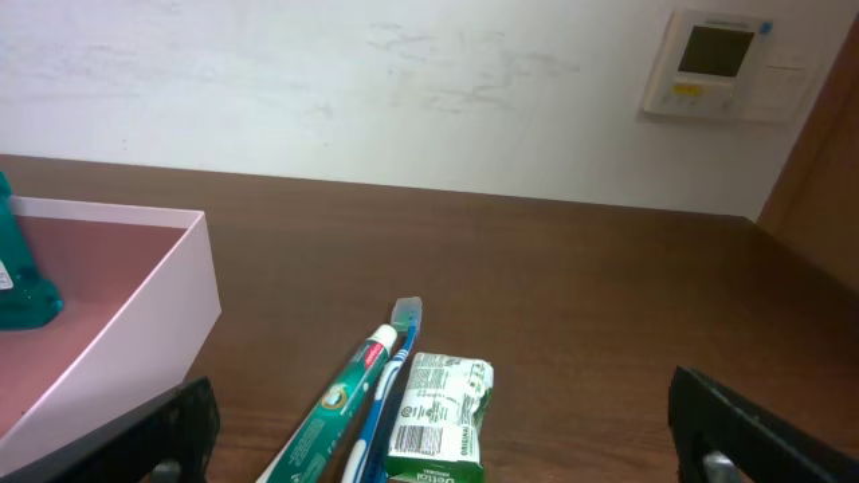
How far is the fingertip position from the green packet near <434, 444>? Estimated at 162mm.
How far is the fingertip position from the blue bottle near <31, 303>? Estimated at 355mm.
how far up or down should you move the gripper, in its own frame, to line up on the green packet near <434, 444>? It's 129mm down in the gripper's frame.
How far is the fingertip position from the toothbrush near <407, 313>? Estimated at 269mm.
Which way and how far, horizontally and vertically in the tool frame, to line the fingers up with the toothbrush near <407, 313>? The gripper should go 17mm left and 135mm down.
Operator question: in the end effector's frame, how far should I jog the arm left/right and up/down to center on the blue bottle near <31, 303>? Shift 284mm left and 99mm down.
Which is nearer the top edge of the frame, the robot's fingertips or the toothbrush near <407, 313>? The toothbrush near <407, 313> is closer to the top edge than the robot's fingertips.
